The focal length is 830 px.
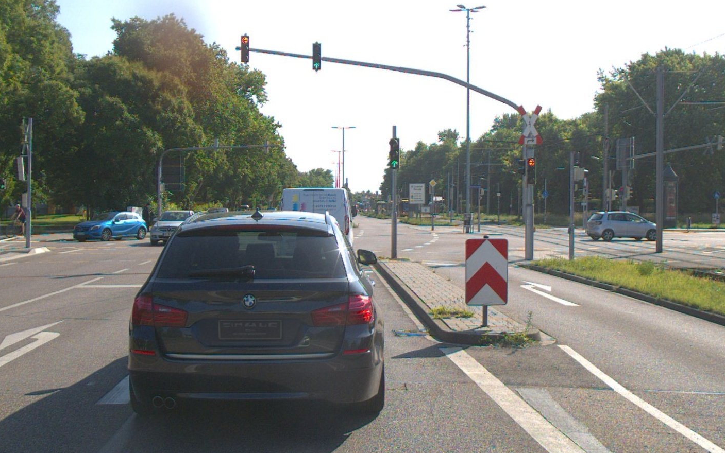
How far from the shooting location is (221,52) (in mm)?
68101

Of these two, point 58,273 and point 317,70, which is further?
point 317,70

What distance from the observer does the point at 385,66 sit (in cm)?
2690

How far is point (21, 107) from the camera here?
173 ft

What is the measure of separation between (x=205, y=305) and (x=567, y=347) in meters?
5.17

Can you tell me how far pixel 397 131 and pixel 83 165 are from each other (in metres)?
38.4

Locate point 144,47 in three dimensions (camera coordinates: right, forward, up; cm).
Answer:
(-1667, 6272, 1305)

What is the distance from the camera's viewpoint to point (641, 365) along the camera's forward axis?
8.51 meters

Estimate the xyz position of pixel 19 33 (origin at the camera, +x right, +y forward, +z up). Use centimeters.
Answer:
(-2228, 5300, 1198)

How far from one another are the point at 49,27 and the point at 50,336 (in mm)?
47488

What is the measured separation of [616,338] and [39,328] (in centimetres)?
723

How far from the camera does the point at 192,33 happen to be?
66360 millimetres

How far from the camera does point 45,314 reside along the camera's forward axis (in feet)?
40.0

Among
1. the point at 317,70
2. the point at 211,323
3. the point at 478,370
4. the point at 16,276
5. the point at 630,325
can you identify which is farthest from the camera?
the point at 317,70

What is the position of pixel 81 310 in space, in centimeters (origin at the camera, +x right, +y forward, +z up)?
(-427, 1252, -122)

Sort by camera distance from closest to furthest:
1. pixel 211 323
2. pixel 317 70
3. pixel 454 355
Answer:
pixel 211 323, pixel 454 355, pixel 317 70

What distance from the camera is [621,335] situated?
407 inches

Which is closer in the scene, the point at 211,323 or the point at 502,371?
the point at 211,323

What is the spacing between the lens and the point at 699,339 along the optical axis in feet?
33.9

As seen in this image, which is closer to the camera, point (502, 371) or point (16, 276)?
point (502, 371)

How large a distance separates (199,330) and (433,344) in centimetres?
452

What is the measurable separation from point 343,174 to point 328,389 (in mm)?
73208

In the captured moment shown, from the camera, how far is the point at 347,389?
17.0 ft
